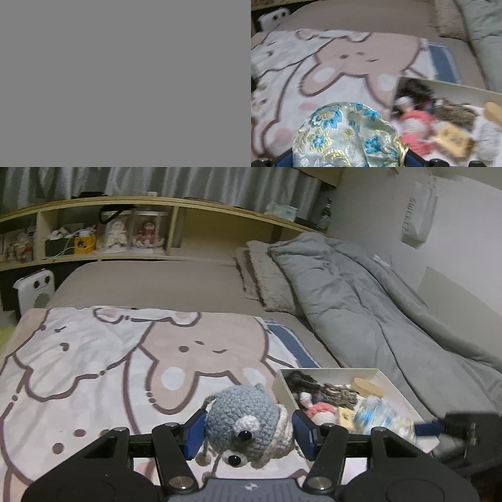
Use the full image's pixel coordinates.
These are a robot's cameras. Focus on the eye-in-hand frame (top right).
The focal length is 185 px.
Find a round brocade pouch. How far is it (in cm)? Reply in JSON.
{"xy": [344, 144], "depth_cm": 12.0}
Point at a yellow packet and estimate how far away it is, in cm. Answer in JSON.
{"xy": [453, 138], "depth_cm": 28.7}
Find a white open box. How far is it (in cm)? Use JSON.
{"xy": [459, 87], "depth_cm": 35.7}
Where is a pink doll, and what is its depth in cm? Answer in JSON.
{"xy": [414, 126], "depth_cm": 29.5}
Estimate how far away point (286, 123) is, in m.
0.380
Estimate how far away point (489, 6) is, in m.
0.482
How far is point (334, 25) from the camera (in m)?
0.744
